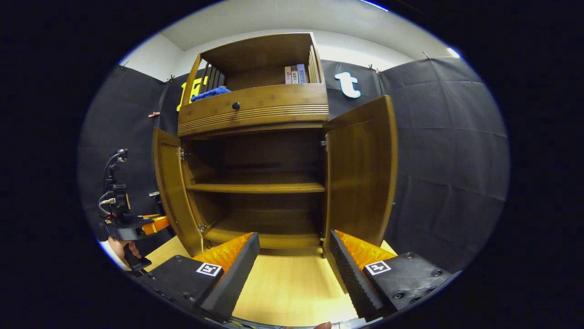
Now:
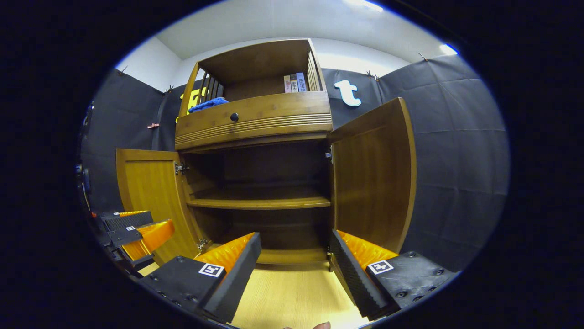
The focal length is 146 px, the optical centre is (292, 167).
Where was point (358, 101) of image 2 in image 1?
[358, 93]
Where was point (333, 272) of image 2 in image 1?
[325, 259]
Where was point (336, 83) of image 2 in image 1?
[336, 74]
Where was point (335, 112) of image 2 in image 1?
[333, 102]
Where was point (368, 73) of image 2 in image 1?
[370, 66]
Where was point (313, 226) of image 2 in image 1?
[307, 211]
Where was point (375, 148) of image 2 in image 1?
[363, 138]
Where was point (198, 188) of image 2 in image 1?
[199, 173]
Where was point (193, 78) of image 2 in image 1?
[196, 69]
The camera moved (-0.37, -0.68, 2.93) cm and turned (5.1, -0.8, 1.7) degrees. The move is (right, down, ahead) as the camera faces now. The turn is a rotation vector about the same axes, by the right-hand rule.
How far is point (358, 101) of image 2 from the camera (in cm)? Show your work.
Same point in image 1: (358, 93)
Lens distortion: too large to triangulate
Estimated depth ≈ 93.5 cm
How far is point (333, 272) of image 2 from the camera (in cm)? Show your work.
Same point in image 1: (325, 259)
Lens distortion: too large to triangulate
Estimated depth ≈ 45.7 cm
